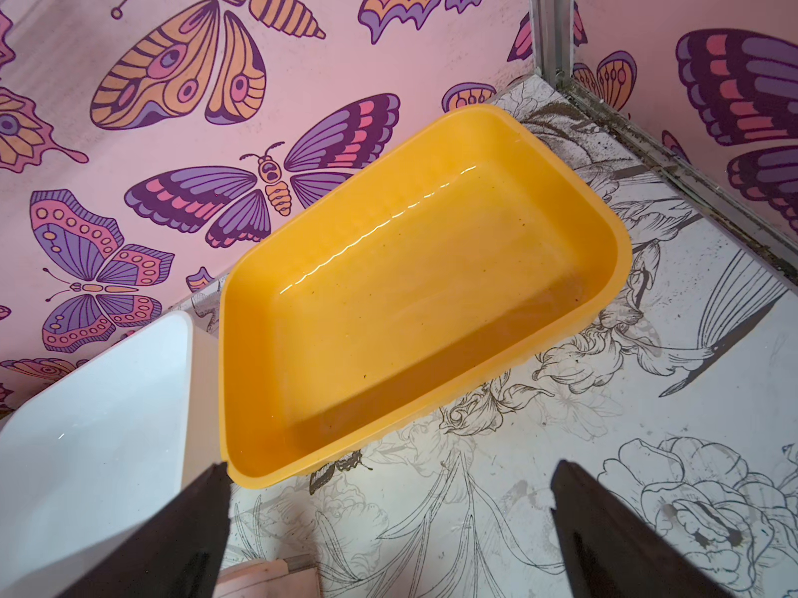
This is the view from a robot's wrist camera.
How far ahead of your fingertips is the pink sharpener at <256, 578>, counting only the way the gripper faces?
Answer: I'd say 2.3 inches.
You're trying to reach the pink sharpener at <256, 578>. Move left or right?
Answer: Left!
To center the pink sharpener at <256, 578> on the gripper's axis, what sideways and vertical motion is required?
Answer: The gripper should go 3.6 inches left and 6.8 inches down.
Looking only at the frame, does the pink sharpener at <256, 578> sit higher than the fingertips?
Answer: No.
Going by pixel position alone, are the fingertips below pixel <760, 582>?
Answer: No.
